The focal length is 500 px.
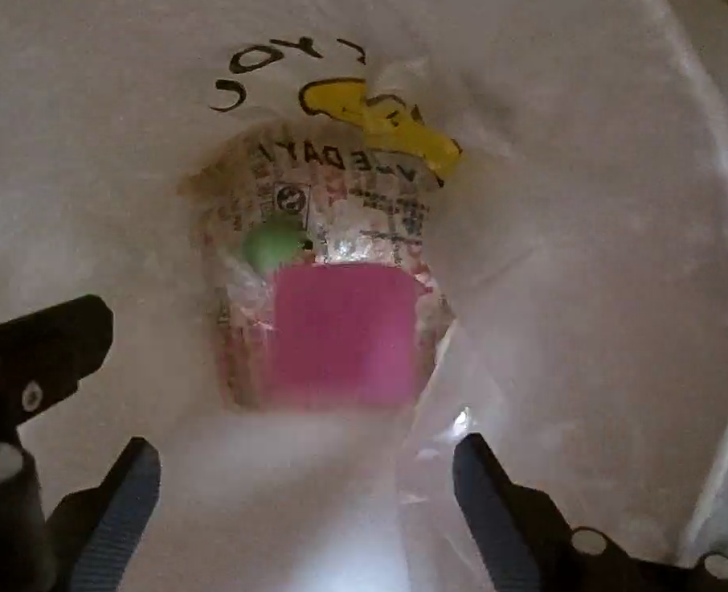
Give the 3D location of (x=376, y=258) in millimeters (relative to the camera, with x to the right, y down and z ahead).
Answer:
(9, -26, 348)

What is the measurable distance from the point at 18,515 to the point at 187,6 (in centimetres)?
15.2

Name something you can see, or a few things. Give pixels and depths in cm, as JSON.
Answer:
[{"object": "white round bin", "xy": [546, 27], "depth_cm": 9.0}]

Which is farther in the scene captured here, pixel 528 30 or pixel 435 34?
pixel 435 34

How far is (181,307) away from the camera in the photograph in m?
0.313

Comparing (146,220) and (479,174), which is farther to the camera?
(146,220)

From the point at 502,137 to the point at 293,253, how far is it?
0.219 m

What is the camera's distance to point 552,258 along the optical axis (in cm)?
13.9

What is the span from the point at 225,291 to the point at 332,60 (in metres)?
0.216

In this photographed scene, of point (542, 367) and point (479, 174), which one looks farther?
point (479, 174)

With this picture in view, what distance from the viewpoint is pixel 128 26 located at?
0.429 feet

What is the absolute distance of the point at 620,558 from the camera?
0.069 m

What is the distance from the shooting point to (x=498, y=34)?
10.8cm

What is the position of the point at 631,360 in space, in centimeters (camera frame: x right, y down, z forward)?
(6.2, 1.4, 10.0)

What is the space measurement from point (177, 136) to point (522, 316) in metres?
0.187

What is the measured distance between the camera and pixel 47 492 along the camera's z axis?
16.3 cm

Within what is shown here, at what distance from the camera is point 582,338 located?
12.3cm

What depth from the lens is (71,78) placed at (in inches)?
5.47
